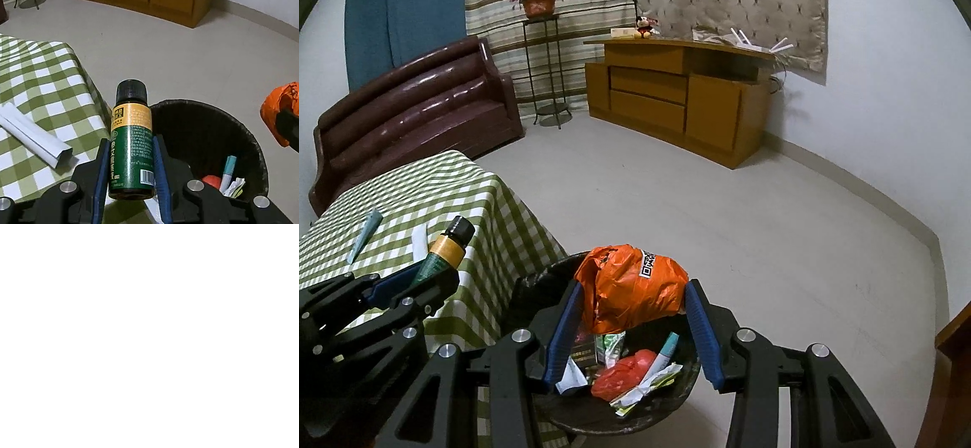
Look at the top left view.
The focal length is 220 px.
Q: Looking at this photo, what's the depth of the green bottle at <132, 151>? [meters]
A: 0.103
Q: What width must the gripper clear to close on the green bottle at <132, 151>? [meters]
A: 0.021
